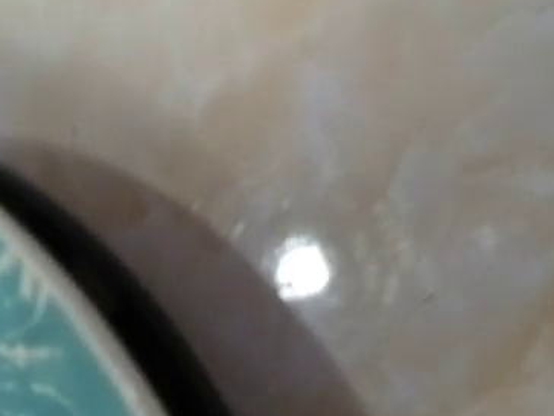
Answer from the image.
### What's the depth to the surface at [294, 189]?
13.8 centimetres

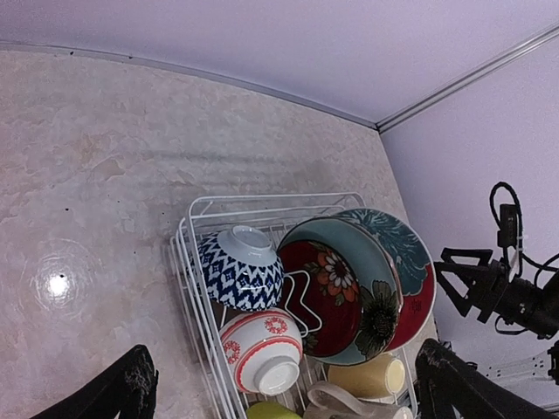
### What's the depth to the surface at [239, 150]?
51.0 centimetres

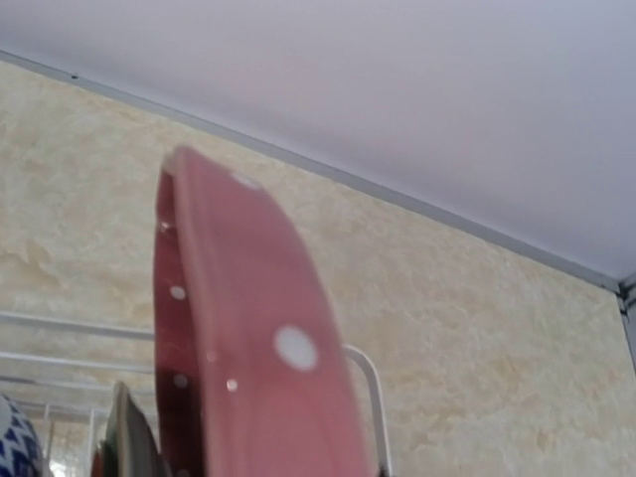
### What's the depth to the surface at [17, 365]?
31.6 centimetres

